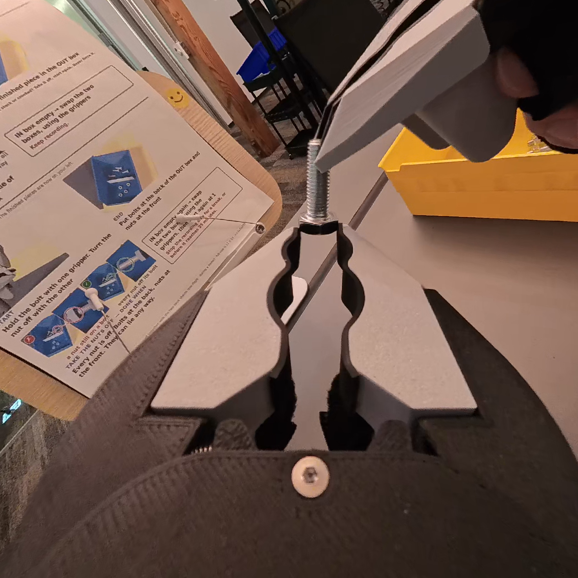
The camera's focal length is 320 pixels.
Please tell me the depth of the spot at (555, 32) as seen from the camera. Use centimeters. I'd say 8.0 cm.
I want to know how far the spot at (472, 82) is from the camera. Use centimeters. I'd estimate 9.5 cm.
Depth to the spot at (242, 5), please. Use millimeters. 1522 mm, roughly.
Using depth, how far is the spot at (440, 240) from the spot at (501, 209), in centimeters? I'd say 7.9 cm.
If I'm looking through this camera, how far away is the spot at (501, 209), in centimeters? It's about 34.5 cm away.
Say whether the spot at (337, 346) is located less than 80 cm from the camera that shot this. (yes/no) Yes
